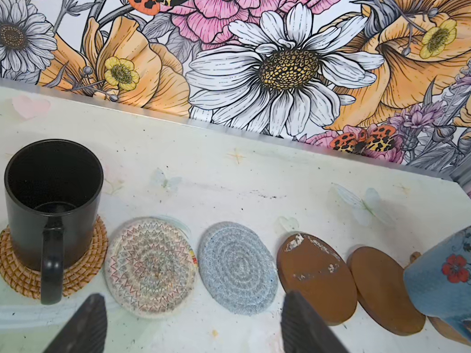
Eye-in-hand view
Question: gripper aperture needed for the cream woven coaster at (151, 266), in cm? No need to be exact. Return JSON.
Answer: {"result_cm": 10}

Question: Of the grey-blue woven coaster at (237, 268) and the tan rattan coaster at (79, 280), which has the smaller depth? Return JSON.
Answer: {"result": "tan rattan coaster"}

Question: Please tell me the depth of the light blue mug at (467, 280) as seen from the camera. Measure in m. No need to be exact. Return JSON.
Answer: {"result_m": 0.30}

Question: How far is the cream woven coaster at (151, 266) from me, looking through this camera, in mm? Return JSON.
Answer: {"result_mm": 340}

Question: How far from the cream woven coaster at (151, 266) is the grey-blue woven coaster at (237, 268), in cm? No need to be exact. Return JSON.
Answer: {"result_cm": 11}

